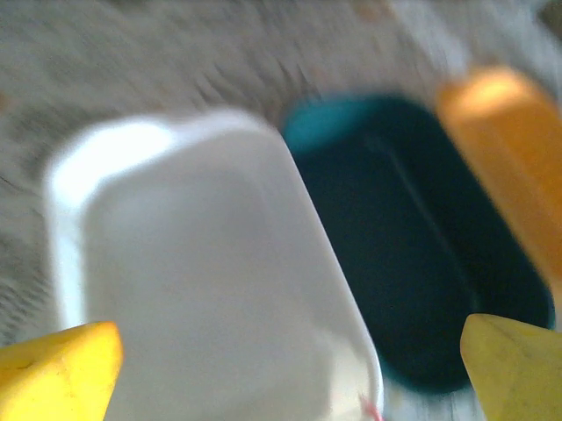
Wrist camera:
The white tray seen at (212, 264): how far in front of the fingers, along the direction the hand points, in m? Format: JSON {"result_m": 0.16}
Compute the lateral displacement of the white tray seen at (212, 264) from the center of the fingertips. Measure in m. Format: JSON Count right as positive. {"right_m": -0.06}
